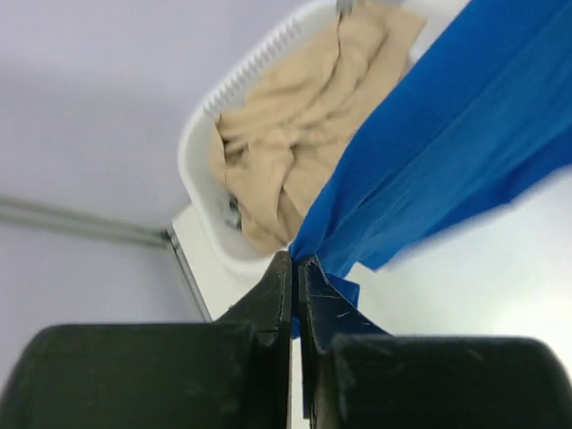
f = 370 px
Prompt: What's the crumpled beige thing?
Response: A piece of cloth

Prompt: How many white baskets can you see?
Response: There is one white basket.

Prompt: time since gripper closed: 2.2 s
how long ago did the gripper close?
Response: 2.2 s ago

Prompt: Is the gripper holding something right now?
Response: Yes, it's pinching a piece of blue fabric.

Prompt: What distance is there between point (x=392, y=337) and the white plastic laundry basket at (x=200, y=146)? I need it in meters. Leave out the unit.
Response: 0.556

